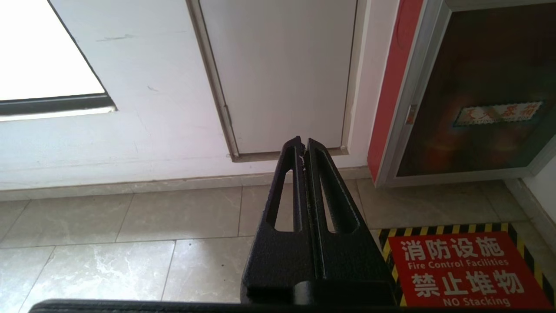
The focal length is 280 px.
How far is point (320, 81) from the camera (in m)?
1.128
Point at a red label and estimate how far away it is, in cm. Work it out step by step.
Pixel: (462, 270)
Endpoints: (397, 270), (529, 270)
Size in pixels = 529 - 397 = 132 px
Actual size: about 51.9 cm
Depth = focal length * actual size / size in pixels = 280 * 51.9 / 132 = 110.1 cm
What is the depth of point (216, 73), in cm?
109.0
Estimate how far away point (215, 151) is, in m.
1.362
